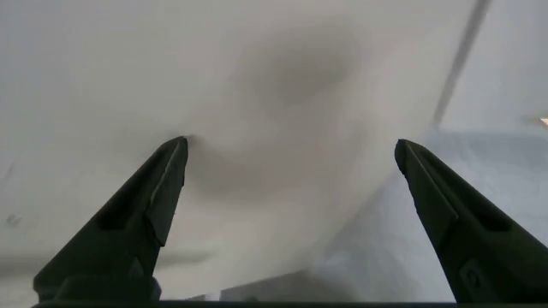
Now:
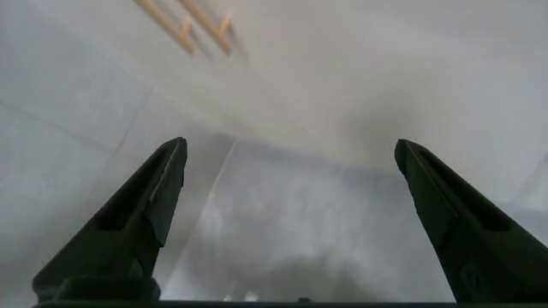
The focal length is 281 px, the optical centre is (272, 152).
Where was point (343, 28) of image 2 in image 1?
out of view
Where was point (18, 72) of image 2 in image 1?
out of view
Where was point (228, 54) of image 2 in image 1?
out of view
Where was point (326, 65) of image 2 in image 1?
out of view
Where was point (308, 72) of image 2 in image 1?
out of view
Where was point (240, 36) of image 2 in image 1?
out of view
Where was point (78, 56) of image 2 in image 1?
out of view
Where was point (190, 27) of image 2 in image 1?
out of view
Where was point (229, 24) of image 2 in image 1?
out of view
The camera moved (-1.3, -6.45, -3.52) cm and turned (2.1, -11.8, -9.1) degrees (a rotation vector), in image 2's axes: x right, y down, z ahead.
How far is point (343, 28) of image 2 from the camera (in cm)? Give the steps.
Match in image 1: out of view, so can't triangulate
Depth by eye ≈ 26.2 cm
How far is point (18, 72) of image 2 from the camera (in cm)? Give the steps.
Match in image 1: out of view, so can't triangulate
Depth by eye ≈ 57.8 cm
